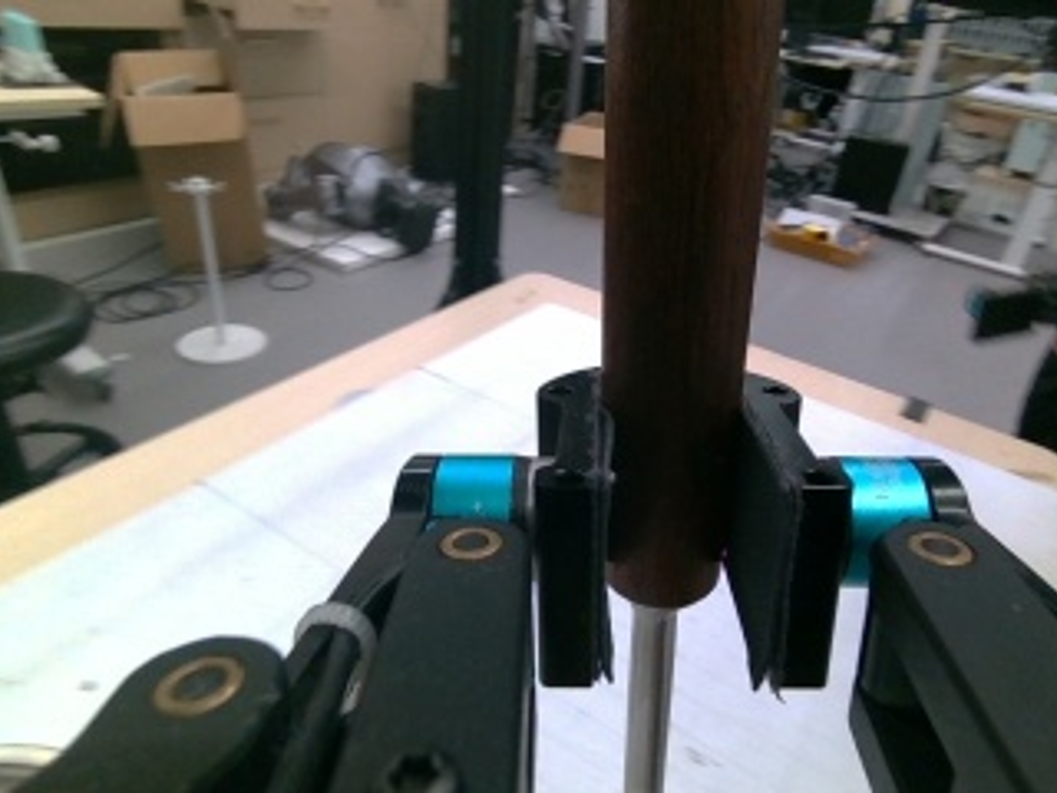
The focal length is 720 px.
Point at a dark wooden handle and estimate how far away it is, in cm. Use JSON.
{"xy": [692, 47], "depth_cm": 7.4}
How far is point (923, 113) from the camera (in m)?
3.529
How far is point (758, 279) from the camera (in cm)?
278.6
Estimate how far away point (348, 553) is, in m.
0.421
